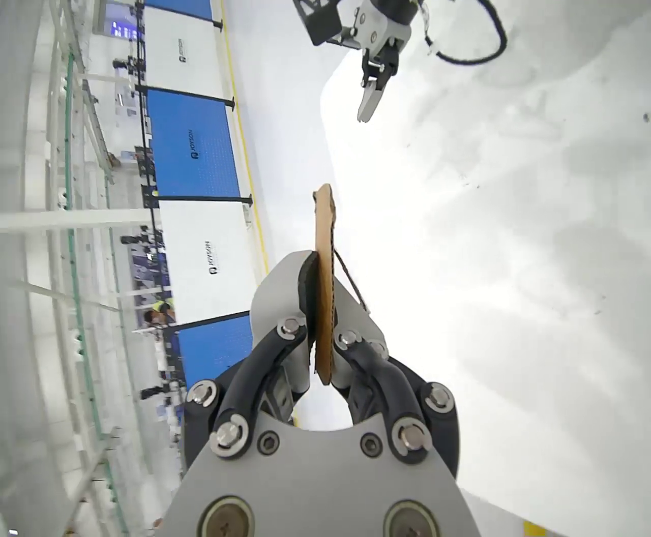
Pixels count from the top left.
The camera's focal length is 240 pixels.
From where the picture was taken, the spot at <93, 123> is about 4.75 metres away.
From the spot at <93, 123> to the spot at <538, 468> it is 7.58 metres.
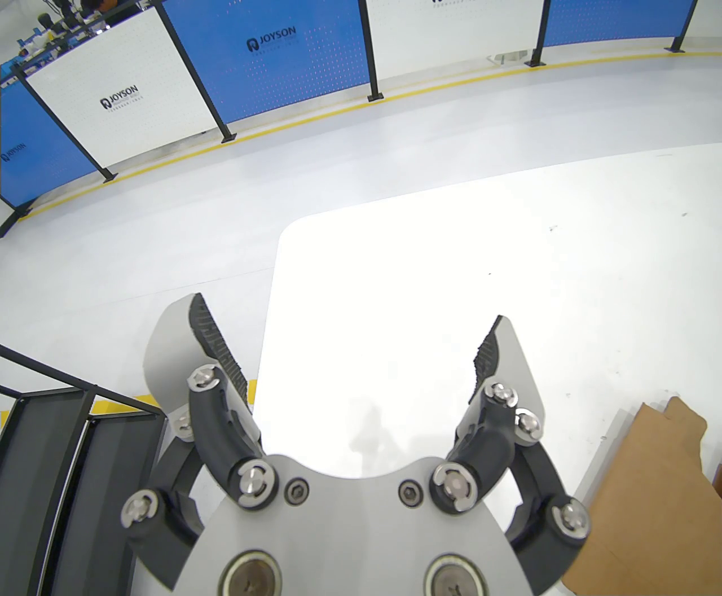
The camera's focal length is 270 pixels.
From where the picture was taken, the spot at <209, 154> is about 2.18 metres away.
From the spot at <79, 208> to the spot at <364, 376> it is 3.24 metres.
